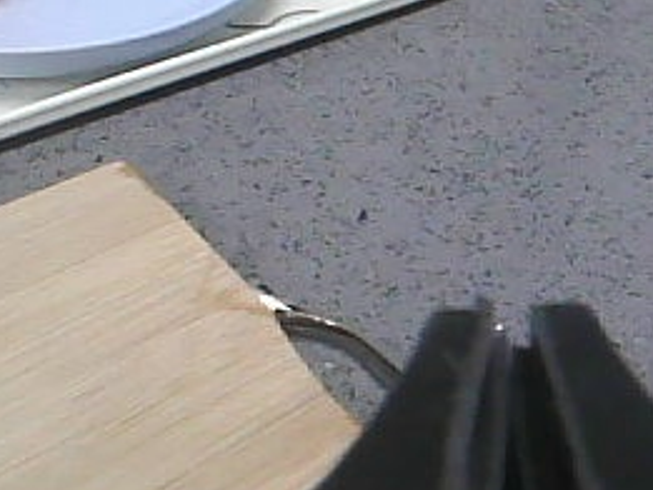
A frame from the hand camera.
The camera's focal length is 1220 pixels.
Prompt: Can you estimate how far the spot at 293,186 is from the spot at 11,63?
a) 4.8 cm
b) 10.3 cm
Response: b

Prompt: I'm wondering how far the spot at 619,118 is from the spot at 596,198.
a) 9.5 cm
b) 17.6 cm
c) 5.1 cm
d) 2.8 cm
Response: c

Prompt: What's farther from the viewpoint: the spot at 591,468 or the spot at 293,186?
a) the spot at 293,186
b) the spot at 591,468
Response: a

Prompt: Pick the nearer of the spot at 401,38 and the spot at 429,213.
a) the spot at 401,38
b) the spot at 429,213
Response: b

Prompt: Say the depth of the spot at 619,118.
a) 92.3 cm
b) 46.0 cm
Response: b

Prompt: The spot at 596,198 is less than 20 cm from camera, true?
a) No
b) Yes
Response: a

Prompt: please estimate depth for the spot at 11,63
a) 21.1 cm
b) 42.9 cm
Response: b

